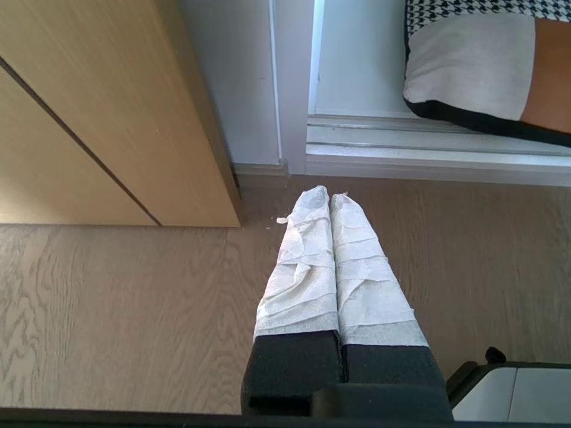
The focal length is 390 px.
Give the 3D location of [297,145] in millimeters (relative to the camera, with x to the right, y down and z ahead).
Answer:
(22, -121, 688)

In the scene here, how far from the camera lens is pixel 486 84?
2.079 feet

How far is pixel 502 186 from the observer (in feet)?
2.565

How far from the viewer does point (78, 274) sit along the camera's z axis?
714mm

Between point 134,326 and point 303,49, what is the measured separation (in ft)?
1.764

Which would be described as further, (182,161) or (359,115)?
(359,115)

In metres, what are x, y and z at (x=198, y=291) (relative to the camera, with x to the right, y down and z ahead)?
(-0.158, 0.142, 0.704)

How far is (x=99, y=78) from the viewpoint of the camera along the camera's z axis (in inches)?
13.79

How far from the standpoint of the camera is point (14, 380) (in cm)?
65.7

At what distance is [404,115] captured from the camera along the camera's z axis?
2.495 ft

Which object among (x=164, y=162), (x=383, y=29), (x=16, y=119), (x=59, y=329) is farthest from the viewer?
(x=383, y=29)

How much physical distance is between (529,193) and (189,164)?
2.231 ft

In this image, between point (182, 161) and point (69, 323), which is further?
point (69, 323)

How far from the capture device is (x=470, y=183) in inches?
30.87

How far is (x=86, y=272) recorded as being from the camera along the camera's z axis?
2.348 feet

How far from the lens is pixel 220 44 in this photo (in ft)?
1.470

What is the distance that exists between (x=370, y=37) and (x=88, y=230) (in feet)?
2.303

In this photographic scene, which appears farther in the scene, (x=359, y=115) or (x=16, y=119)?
(x=359, y=115)

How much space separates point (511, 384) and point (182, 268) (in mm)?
540

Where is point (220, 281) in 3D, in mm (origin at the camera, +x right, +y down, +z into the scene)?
(-118, 125, 710)

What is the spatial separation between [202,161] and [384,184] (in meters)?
0.423

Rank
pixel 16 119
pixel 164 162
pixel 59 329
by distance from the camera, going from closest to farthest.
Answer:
pixel 16 119
pixel 164 162
pixel 59 329

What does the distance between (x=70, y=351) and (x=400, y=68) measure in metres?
0.832
